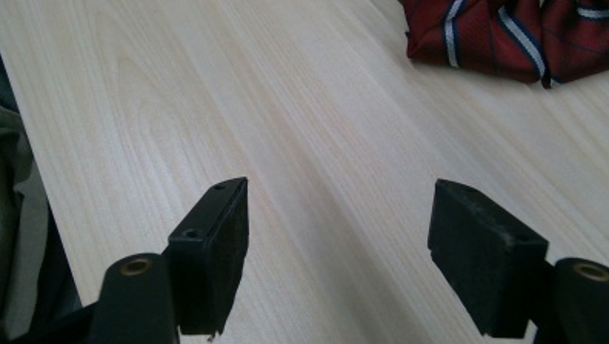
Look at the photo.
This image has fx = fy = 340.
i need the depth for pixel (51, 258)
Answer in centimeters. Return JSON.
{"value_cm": 24.6}
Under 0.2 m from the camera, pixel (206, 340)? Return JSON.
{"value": true}
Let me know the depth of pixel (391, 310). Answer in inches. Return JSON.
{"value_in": 5.9}
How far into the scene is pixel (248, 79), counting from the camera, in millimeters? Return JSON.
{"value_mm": 194}
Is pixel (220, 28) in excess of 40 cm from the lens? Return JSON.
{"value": false}
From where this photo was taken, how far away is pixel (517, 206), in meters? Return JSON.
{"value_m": 0.158}
